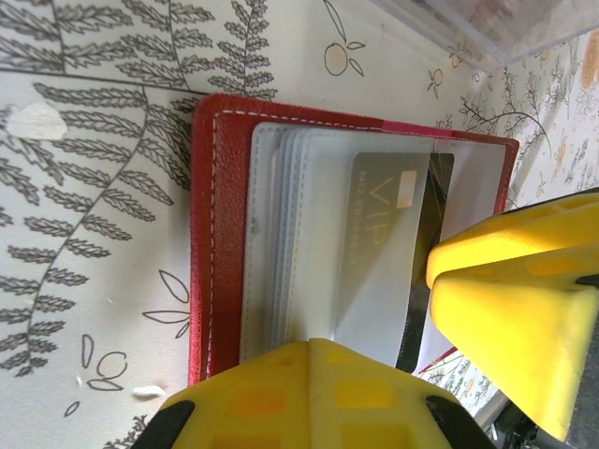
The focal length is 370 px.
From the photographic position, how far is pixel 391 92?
0.367 feet

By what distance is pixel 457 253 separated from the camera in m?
0.124

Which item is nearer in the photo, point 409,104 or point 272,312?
point 272,312

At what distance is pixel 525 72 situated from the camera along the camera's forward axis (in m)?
0.179

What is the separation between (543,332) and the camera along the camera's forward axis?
0.076 metres

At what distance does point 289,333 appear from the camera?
8.9 centimetres

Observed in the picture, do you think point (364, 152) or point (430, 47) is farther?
point (430, 47)

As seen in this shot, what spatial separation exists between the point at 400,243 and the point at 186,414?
0.077 metres

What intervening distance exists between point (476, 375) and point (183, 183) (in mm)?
244

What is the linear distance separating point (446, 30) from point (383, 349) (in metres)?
0.109

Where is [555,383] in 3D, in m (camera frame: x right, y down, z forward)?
(0.053, 0.033, 0.076)

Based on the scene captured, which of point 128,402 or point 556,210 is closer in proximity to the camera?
point 128,402

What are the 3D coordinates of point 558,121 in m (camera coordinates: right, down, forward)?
(0.165, -0.067, 0.232)

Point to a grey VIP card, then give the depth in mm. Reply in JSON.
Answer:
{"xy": [374, 243], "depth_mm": 103}

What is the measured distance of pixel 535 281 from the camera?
0.079 meters

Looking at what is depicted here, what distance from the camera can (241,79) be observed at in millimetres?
77

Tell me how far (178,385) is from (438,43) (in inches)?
5.12

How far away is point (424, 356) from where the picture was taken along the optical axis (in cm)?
14.5
